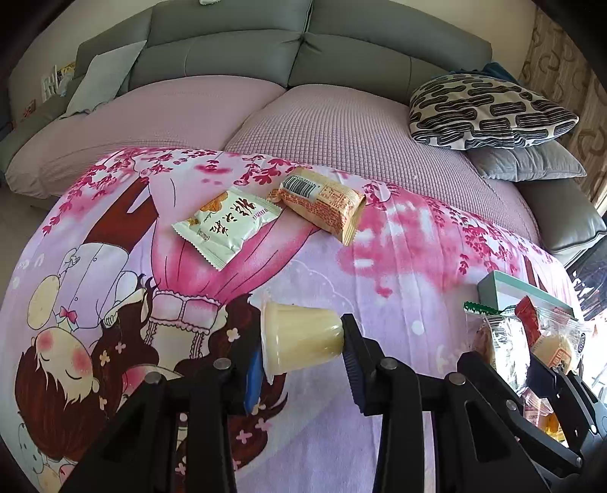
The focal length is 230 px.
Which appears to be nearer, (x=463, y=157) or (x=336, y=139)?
(x=336, y=139)

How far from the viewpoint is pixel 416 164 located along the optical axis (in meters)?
0.342

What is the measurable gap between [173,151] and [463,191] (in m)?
0.488

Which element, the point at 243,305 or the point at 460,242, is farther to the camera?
the point at 460,242

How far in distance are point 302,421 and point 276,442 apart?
0.024m

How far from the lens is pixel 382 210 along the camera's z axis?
10.27 inches

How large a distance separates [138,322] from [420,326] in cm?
24.3

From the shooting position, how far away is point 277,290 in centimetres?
19.1

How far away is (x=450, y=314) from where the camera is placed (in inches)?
7.72

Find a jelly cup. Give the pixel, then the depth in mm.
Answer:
(301, 335), 93 mm

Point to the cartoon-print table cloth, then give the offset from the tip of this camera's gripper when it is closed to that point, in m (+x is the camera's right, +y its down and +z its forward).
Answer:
(379, 273), offset (0.073, -0.023, 0.082)

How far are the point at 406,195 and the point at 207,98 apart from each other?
540mm

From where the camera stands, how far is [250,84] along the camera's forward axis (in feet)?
1.867

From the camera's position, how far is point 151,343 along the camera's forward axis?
0.148 m

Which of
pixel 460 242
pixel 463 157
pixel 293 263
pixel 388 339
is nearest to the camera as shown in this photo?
pixel 388 339

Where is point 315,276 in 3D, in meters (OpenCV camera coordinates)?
(0.012, 0.013, 0.202)

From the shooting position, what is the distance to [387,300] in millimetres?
198

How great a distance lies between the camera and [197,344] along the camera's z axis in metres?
0.154

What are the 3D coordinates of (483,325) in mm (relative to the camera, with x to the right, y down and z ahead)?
(104, 37, 101)
